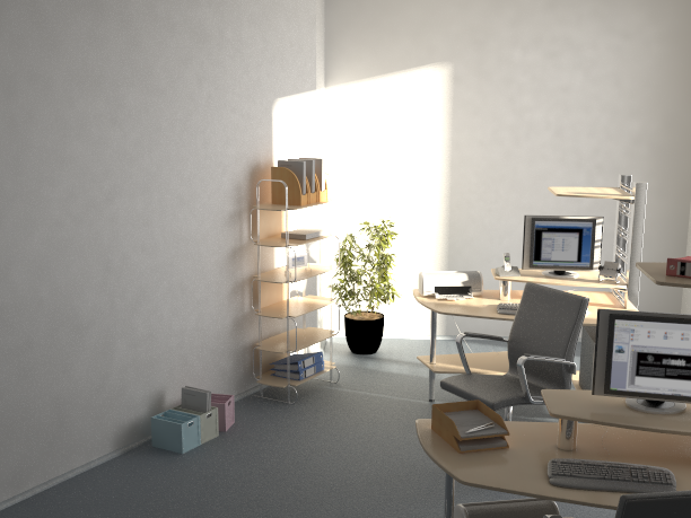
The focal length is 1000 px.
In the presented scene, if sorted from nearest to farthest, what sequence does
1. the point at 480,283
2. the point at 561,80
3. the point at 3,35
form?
the point at 3,35 → the point at 480,283 → the point at 561,80

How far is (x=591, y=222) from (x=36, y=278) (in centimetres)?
366

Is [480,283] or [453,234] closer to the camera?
[480,283]

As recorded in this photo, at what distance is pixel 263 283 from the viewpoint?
715cm

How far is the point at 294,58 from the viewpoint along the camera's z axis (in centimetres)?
734

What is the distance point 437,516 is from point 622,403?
1.36 metres

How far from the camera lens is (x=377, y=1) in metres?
8.28

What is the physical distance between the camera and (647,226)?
8482 mm

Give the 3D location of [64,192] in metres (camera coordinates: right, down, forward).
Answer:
(-1.55, -0.37, 5.49)

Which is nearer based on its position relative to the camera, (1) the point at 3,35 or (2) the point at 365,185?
(1) the point at 3,35

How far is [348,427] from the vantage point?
655cm

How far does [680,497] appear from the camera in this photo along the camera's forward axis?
3.03m

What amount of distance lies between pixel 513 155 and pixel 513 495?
366 cm

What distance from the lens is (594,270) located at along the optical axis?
22.7 ft

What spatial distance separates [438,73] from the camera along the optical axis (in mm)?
8355

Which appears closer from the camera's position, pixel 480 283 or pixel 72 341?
pixel 72 341

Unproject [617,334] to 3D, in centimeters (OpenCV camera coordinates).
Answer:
(113, 32, 424)

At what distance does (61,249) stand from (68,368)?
69cm

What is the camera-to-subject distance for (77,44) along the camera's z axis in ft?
18.0

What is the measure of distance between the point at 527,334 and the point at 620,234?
5.19ft

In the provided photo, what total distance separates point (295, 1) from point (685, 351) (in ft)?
13.8

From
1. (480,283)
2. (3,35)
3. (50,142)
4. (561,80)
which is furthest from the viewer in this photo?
(561,80)

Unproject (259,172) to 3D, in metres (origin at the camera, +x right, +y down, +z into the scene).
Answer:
(-0.61, -0.61, 7.09)
